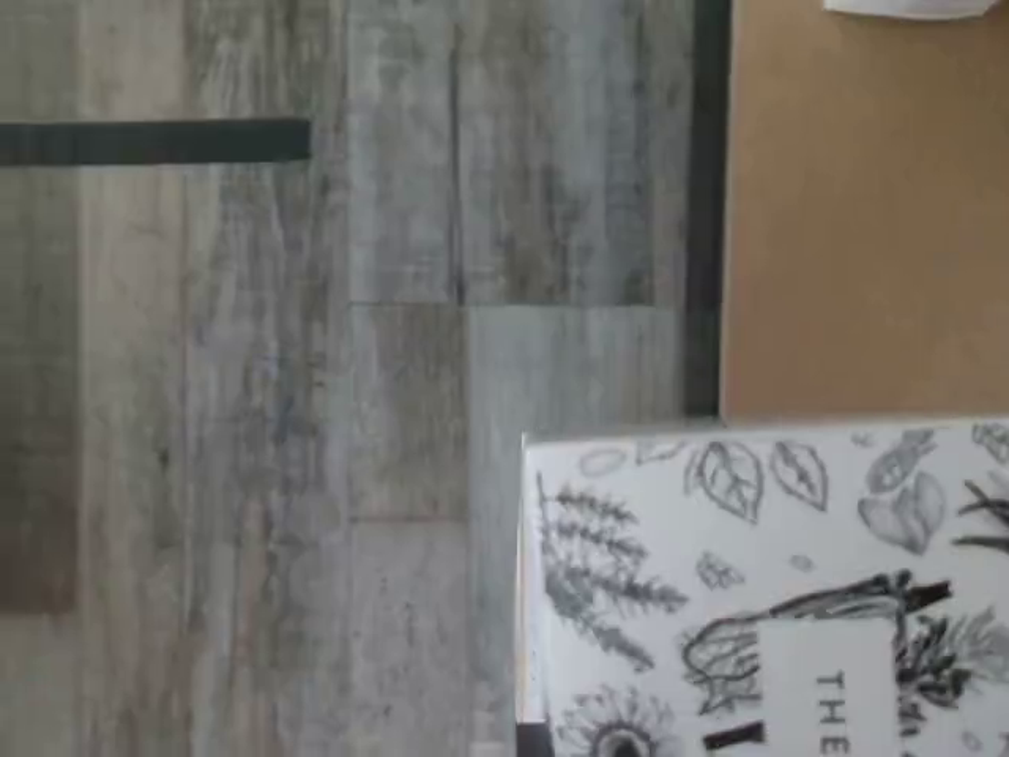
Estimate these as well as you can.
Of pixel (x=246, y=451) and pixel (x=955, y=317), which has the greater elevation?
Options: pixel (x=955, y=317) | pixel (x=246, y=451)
pixel (x=955, y=317)
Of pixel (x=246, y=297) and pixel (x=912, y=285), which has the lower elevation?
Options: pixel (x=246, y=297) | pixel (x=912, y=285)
pixel (x=246, y=297)
